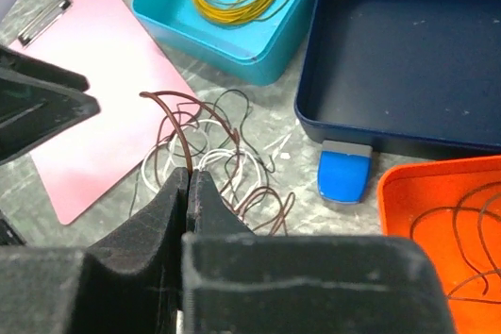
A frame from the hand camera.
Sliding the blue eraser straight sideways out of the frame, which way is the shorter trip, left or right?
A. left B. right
B.
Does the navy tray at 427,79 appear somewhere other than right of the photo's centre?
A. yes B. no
B.
